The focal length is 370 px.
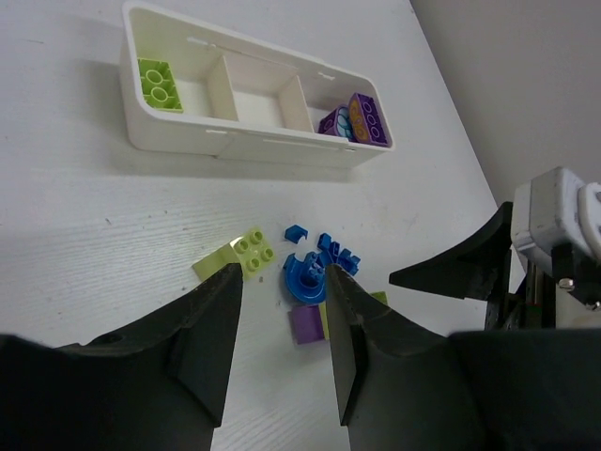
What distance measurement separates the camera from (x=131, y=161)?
0.945ft

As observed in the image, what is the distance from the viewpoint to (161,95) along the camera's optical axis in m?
0.296

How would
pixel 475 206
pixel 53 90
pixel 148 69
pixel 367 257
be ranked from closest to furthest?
pixel 53 90 → pixel 148 69 → pixel 367 257 → pixel 475 206

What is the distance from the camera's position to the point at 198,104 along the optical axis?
33.9cm

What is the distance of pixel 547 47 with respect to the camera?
64.0cm

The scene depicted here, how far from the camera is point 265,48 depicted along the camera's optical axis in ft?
1.106

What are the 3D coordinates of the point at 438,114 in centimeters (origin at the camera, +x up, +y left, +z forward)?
(21.4, -25.0, 67.2)

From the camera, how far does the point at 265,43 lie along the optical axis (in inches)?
13.25

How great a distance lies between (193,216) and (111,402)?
26.3 cm

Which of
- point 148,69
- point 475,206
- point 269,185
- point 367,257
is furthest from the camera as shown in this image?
point 475,206

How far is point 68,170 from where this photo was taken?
257 millimetres

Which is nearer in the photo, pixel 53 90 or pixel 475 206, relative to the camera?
pixel 53 90

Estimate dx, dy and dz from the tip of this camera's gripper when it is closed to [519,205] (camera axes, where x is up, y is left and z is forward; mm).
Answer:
(28, -107, 20)

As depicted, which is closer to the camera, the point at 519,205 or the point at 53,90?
the point at 519,205

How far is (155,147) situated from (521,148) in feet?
2.205

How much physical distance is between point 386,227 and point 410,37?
1.530ft

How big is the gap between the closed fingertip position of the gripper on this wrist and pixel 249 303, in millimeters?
172

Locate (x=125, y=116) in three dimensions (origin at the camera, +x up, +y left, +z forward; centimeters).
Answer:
(9.2, 14.4, 29.6)

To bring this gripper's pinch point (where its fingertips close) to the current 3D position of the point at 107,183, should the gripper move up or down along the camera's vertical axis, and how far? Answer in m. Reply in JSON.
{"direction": "up", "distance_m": 0.051}

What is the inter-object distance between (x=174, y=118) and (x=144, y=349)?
0.220m

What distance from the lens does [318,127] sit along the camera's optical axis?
440 millimetres

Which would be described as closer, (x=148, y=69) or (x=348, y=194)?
(x=148, y=69)

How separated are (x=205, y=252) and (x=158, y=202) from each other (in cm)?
5.4

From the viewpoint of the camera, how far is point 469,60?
0.737m

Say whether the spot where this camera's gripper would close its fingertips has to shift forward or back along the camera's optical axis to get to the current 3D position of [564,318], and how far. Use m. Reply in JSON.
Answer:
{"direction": "forward", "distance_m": 0.033}

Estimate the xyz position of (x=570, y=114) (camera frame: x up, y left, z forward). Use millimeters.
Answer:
(202, -464, 628)

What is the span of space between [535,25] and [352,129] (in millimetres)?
490
